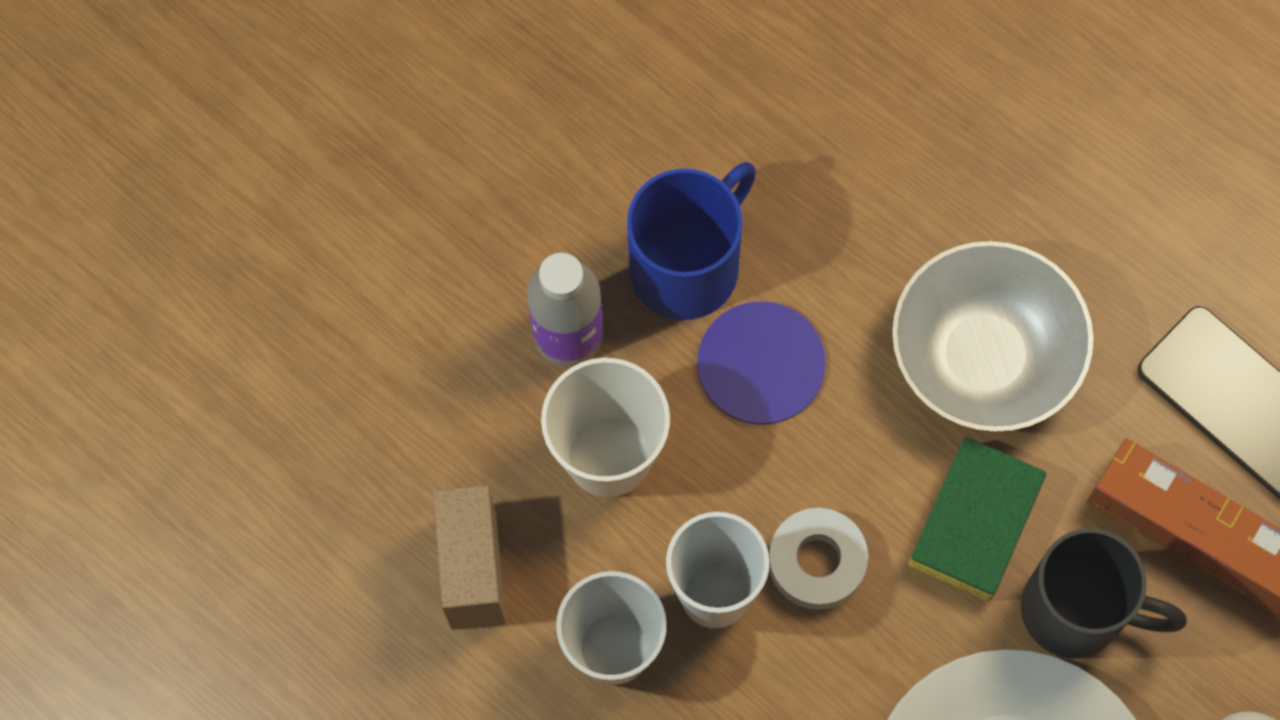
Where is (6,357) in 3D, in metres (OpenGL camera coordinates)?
(-0.471, 0.002, -1.788)

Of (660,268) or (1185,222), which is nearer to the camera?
(660,268)

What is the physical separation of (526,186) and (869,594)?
403 millimetres

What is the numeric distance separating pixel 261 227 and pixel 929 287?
0.503 m

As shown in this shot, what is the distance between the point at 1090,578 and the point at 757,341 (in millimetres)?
296

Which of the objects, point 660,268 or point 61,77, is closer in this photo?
point 660,268

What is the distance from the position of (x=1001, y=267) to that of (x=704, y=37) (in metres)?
0.296

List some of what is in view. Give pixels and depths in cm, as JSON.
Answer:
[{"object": "cup", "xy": [606, 424], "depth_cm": 176.2}]

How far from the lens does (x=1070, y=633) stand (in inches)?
64.54

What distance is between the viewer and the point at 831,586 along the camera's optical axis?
170.7 cm

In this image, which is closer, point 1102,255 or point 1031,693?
point 1031,693

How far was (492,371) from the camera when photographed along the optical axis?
1780mm

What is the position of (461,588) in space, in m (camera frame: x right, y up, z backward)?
(-0.123, -0.157, -1.653)

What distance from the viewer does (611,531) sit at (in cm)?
174.1

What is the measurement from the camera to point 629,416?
1.752 metres

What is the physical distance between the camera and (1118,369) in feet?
5.822

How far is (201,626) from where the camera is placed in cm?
172.3

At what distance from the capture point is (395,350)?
1786 millimetres
